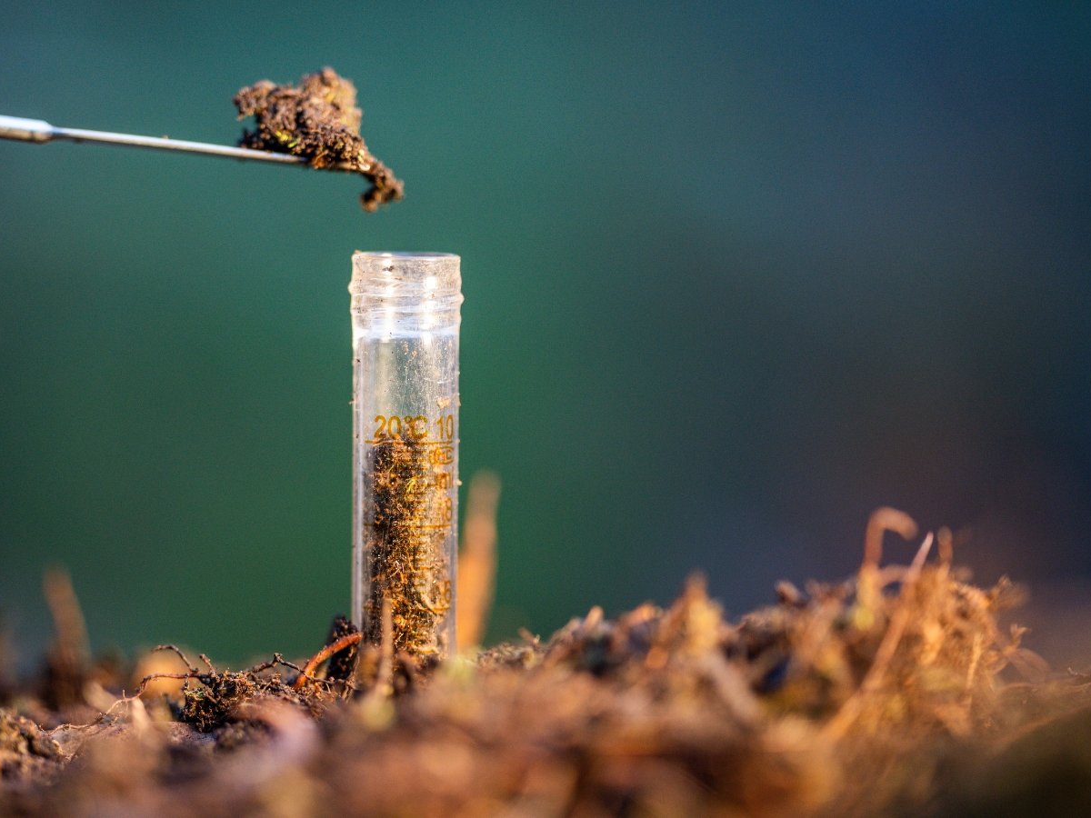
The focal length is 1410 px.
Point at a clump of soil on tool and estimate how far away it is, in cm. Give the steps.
Position in the image: (317, 130)
Endpoints: (249, 86), (405, 188)
Size in the image = sqrt((405 - 249)**2 + (188 - 86)**2) = 186 px
Physical size ~ 3.1 cm
Distance from the camera = focal length * physical size / size in the image = 1410 * 3.1 / 186 = 23.5 cm
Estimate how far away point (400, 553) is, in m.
0.219
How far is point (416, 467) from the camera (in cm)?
22.0
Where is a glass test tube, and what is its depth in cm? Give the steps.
Position in the image: (407, 447)
Endpoints: (405, 255), (410, 653)
Size in the image = sqrt((410 - 405)**2 + (653 - 255)**2) = 398 px
Physical size ~ 6.3 cm
Distance from the camera = focal length * physical size / size in the image = 1410 * 6.3 / 398 = 22.3 cm
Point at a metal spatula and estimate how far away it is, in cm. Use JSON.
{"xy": [44, 130], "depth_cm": 23.0}
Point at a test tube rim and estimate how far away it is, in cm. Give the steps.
Position in the image: (405, 255)
Endpoints: (355, 254), (460, 256)
Size in the image = sqrt((460 - 355)**2 + (256 - 254)**2) = 105 px
Physical size ~ 1.6 cm
Distance from the camera = focal length * physical size / size in the image = 1410 * 1.6 / 105 = 21.5 cm
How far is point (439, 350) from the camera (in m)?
0.223
